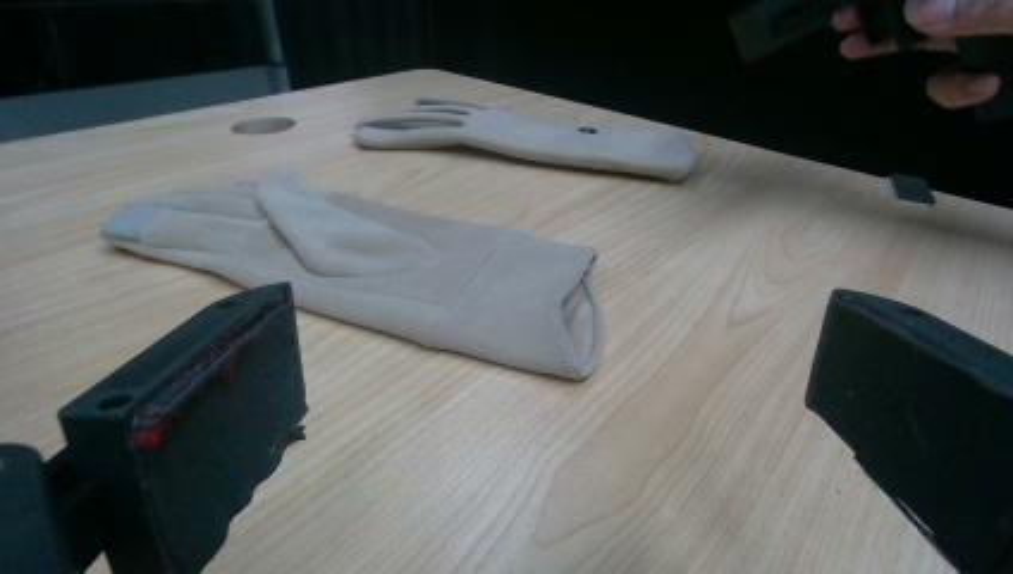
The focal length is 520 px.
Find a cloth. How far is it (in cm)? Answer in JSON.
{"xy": [479, 290], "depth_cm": 23.5}
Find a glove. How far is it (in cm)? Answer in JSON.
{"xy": [641, 151], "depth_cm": 35.7}
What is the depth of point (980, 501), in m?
0.062
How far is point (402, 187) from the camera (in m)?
0.326
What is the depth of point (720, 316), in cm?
22.3
